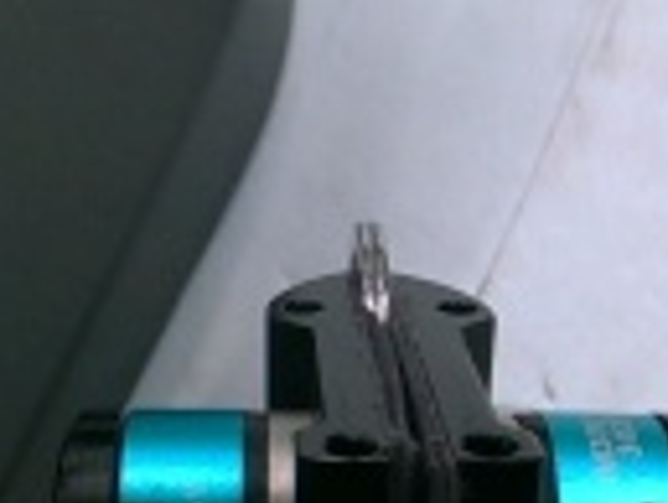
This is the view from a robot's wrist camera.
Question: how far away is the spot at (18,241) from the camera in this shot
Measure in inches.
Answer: Around 6.5 in

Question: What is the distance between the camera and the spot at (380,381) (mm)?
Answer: Around 88 mm

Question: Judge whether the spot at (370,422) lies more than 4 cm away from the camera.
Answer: Yep

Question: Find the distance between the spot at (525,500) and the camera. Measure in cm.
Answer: Around 7.7 cm

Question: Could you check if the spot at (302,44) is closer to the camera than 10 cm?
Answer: Nope

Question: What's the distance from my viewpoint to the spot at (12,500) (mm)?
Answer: Around 150 mm

